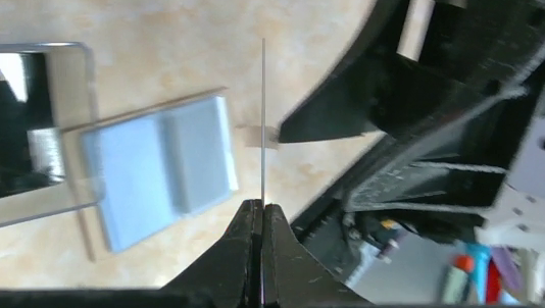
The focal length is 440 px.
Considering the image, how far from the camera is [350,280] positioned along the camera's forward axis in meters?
0.610

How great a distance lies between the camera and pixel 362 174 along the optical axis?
0.200 metres

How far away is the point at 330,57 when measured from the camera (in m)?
0.517

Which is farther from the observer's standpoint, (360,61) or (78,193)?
(78,193)

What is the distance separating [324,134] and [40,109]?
0.186 meters

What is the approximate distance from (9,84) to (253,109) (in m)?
0.221

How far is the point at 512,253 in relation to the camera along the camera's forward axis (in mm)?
1090

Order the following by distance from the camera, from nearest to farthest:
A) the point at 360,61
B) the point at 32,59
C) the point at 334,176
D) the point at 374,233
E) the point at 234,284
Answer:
the point at 234,284, the point at 360,61, the point at 32,59, the point at 334,176, the point at 374,233

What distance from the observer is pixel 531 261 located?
125.6 centimetres

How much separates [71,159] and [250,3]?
0.217m

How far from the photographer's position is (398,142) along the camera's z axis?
0.202 metres

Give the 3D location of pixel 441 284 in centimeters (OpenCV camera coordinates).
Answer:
(33.3, 25.7, 87.3)

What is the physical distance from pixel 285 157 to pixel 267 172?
3.0 cm

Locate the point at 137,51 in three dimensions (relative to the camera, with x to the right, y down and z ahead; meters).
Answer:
(-0.103, -0.078, 0.334)

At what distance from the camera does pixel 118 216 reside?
33.9 cm

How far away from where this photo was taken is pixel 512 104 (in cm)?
20.3

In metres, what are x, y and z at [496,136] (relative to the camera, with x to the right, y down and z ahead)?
(0.106, -0.008, 0.212)

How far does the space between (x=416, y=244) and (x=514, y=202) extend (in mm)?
269

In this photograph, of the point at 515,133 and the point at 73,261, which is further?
the point at 73,261

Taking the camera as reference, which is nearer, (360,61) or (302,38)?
(360,61)

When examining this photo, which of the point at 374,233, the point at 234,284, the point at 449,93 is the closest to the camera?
the point at 234,284

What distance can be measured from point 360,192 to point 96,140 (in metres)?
0.206

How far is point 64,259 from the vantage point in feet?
1.027
